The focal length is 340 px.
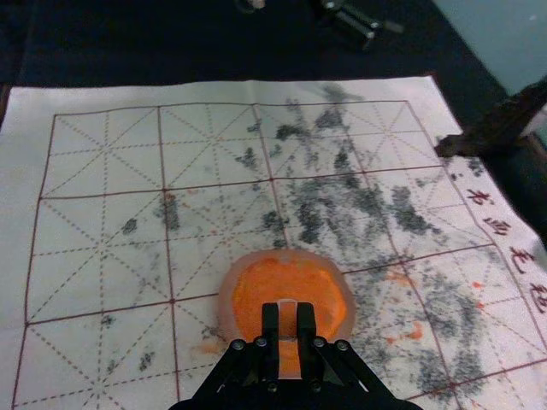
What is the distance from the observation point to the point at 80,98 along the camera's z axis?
13.31 inches

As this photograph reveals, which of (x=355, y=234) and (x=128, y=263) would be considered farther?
(x=355, y=234)

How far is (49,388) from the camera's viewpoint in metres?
0.21

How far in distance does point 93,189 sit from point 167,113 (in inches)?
4.27

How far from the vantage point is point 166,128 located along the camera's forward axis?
33.4cm

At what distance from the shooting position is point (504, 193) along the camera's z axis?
36.1 cm

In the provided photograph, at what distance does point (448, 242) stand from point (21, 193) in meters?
0.38

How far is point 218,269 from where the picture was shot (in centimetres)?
27.2

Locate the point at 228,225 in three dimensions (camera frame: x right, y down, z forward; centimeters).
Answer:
(-3.7, 1.7, 29.2)

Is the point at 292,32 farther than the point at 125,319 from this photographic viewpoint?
Yes

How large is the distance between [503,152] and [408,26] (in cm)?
25.0

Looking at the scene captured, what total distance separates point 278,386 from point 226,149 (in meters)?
0.26

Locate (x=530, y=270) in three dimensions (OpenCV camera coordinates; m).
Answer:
(0.241, 0.061, 0.310)

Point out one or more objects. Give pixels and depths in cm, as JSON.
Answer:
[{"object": "block", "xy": [288, 320], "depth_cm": 15.2}]

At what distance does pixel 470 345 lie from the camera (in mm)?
269

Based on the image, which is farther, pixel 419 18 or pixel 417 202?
pixel 419 18

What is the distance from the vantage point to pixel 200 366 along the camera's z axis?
9.19 inches

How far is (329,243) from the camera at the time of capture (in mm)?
299
